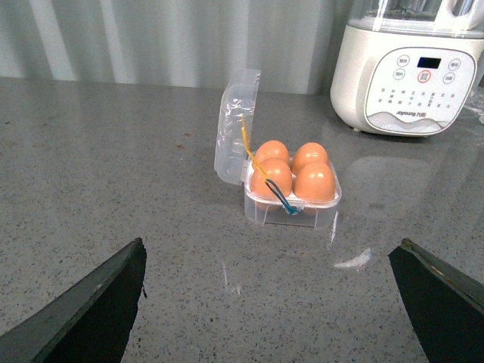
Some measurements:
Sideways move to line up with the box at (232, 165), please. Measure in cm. left 1.7 centimetres
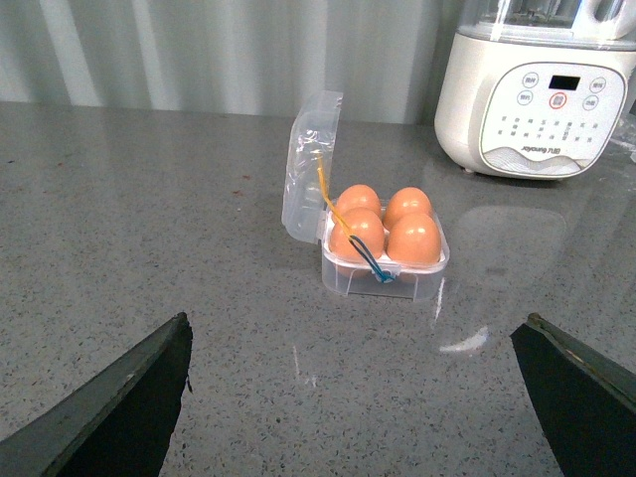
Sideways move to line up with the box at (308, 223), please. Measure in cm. left 1.5 centimetres
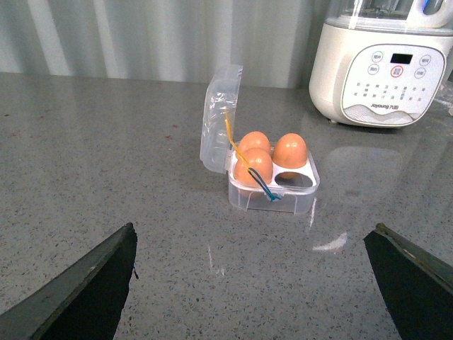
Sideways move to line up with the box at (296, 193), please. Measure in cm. right 6.4 centimetres
